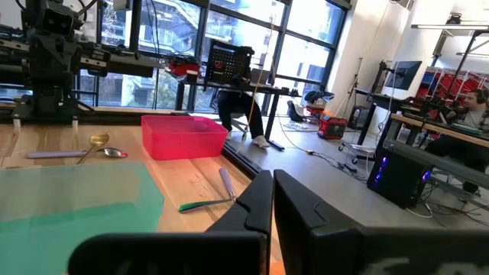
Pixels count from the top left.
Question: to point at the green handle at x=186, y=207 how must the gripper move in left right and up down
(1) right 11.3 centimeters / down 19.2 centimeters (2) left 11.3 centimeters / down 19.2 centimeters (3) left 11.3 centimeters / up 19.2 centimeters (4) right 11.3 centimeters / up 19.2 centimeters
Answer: 2

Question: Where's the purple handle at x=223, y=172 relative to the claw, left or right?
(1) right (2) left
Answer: 2

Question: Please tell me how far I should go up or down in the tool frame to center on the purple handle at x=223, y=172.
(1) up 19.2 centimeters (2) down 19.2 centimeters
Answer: 2

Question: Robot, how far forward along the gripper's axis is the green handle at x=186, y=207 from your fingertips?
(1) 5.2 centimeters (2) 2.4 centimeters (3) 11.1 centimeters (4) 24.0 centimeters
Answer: 4

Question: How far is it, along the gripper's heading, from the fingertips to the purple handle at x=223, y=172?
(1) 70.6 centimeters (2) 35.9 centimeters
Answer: 2

